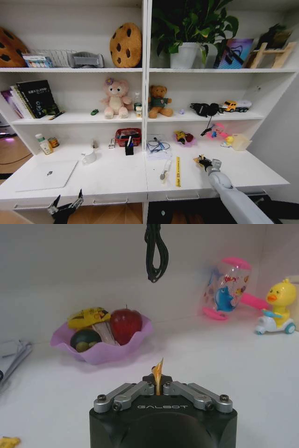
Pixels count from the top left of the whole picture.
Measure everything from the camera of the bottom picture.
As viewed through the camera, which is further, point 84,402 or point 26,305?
point 26,305

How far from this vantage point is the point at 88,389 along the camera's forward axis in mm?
316

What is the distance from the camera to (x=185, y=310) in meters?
0.590

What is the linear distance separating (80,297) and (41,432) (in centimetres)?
33.9

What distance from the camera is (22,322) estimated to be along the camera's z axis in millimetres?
468

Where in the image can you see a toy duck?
(280, 306)

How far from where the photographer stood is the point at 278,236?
0.541m

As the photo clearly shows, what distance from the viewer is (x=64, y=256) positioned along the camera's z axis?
0.441 metres

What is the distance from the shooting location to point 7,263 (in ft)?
1.363

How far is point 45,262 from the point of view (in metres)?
0.435

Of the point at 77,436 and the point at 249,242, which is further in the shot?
the point at 249,242

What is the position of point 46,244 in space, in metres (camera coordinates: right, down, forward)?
(-0.234, -0.217, 0.422)

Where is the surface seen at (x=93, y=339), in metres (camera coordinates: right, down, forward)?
(-0.113, 0.006, 0.382)

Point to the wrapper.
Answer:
[159,368]

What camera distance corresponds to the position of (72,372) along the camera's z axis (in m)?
0.362

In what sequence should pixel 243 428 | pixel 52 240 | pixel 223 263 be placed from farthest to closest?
pixel 223 263, pixel 52 240, pixel 243 428

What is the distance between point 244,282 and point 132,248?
0.321 metres

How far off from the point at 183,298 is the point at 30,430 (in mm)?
491

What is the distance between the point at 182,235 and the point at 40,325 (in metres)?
0.448
